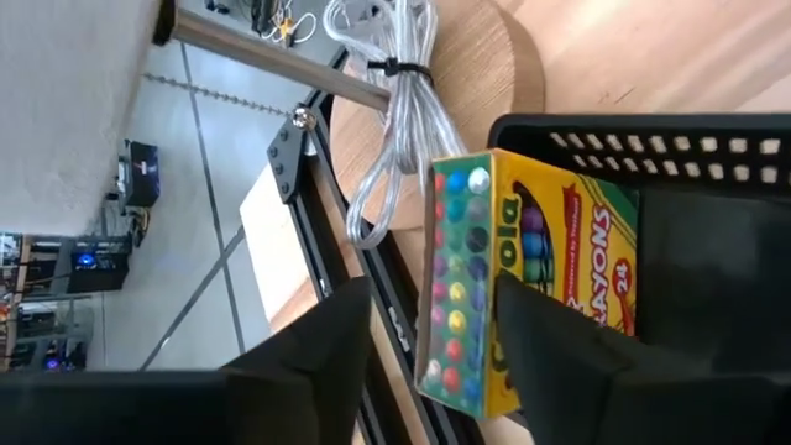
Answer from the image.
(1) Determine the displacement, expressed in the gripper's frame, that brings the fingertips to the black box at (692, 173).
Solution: The gripper should go 98 millimetres right, 24 millimetres up and 47 millimetres forward.
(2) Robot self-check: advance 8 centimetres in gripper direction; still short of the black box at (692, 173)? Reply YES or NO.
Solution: NO
